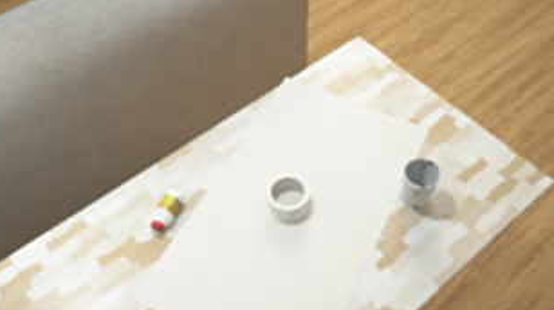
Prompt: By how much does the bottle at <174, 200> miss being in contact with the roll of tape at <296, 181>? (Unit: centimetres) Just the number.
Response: 18

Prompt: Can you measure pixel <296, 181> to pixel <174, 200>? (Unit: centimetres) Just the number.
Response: 27

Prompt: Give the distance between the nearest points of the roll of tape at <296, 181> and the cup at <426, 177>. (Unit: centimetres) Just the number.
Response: 20

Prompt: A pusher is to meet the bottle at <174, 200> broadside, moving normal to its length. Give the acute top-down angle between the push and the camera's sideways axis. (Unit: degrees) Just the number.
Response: 26

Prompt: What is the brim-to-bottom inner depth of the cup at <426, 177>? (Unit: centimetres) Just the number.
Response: 9

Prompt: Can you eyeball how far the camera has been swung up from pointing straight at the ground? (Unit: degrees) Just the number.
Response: 36

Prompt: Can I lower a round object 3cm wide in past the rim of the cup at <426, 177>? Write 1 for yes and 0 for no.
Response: 1

